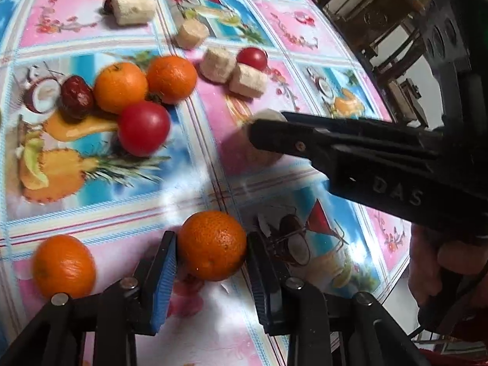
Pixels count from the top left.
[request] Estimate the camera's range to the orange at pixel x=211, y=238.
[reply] About 10.3 centimeters
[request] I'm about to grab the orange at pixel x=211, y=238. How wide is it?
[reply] About 3.2 centimeters
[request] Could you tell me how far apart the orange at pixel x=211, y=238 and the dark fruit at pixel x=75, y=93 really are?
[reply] About 11.6 centimeters
